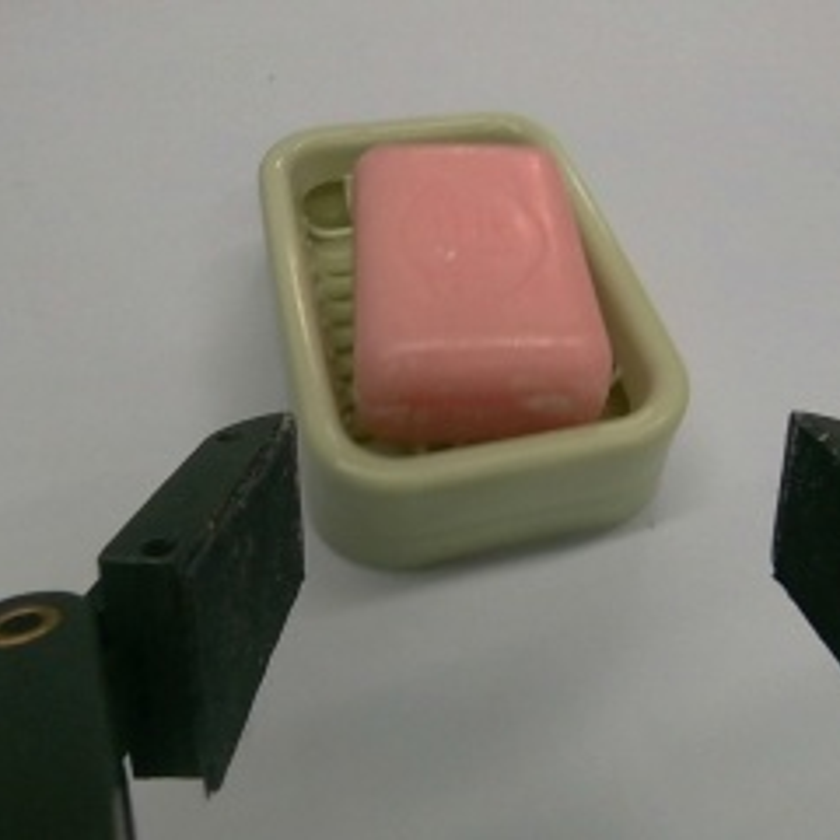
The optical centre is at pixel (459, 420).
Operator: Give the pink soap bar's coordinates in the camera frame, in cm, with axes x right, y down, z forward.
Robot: (0.5, -1.7, 15.7)
